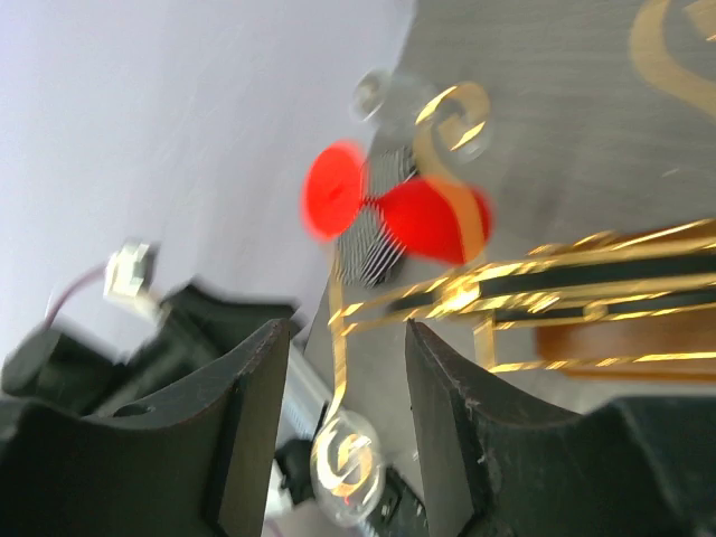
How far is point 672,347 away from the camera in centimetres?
37.6

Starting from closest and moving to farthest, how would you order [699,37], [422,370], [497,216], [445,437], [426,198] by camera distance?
[445,437] < [422,370] < [426,198] < [699,37] < [497,216]

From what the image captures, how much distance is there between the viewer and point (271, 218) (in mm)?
802

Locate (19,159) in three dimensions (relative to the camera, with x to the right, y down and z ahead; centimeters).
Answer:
(-44.0, -15.1, 57.5)

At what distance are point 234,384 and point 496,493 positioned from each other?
2.04 inches

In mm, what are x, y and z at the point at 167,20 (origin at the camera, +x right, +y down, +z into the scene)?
(-252, -345, 594)

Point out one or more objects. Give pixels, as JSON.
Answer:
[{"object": "gold scroll", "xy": [349, 463]}]

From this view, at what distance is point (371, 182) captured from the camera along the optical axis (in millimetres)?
711

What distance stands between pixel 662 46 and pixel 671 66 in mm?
24

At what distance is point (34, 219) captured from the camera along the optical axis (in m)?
0.612

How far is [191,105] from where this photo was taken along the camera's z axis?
65.5cm

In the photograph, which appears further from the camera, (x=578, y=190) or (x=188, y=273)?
(x=188, y=273)

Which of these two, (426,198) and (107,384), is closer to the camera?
(426,198)

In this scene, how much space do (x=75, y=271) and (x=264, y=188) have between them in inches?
12.76

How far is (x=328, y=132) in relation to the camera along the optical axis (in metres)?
0.788

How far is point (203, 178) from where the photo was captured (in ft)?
2.327

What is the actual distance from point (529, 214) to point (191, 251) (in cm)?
53.8

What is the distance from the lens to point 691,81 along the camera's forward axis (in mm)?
395
